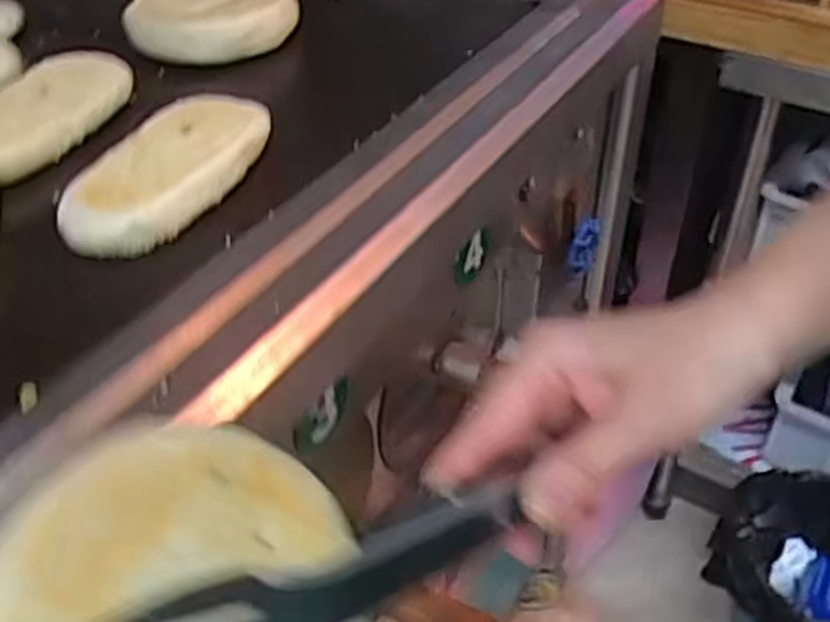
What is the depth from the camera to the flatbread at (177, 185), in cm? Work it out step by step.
Edge pixels: (72, 251), (259, 102)
True size across the line of sight ≈ 13.6 cm
Size in pixels = sqrt((259 - 72)^2 + (251 - 102)^2) = 239 px
Focal length ≈ 880 px
Depth = focal length * true size / size in pixels = 880 * 13.6 / 239 = 50.1 cm
